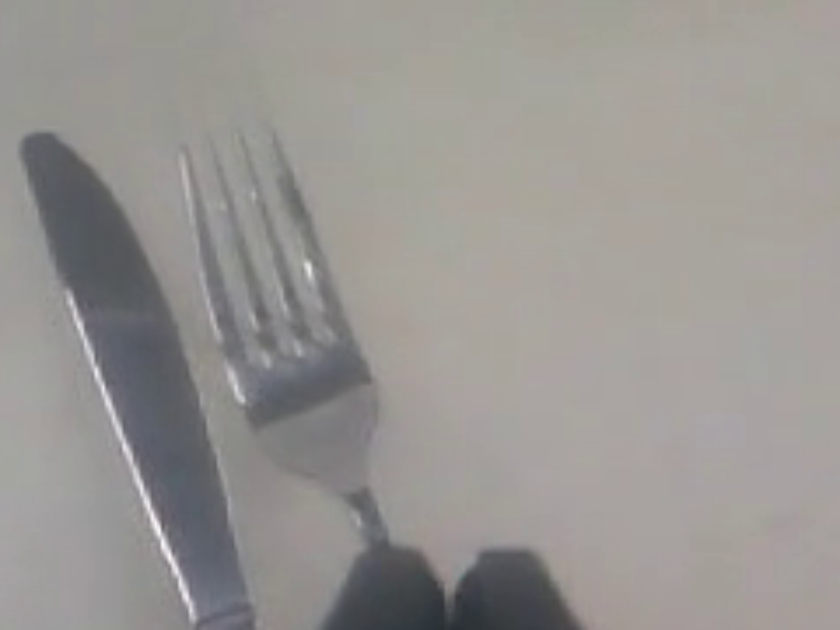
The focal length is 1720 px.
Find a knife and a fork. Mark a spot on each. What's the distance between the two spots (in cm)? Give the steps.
Knife: pixel (110, 292), depth ≈ 33.0 cm
Fork: pixel (299, 372), depth ≈ 33.0 cm
Offset across the image ≈ 3.9 cm
Depth offset = 33.0 - 33.0 = 0.0 cm
Distance = √(offset across the image² + depth offset²) = √(3.9² + 0.0²) = 3.9 cm
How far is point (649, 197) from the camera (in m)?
0.360
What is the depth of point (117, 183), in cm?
33.9
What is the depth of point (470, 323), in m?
0.345
